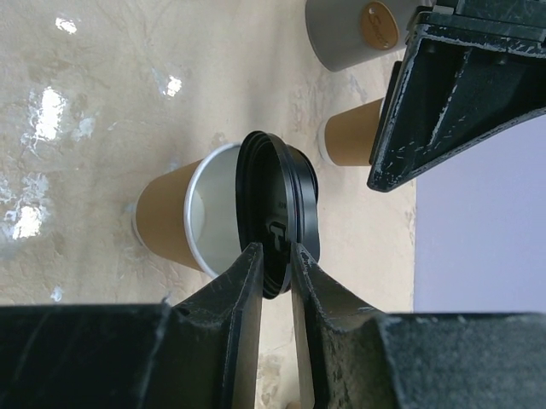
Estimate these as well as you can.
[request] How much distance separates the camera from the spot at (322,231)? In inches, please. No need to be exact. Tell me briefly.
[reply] The camera sees the spot at (322,231) at a depth of 17 in.
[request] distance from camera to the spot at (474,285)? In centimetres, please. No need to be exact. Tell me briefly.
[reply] The distance between the lens and the spot at (474,285) is 61 cm.
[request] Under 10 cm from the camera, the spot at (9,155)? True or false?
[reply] false
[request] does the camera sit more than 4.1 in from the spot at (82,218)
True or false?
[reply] true
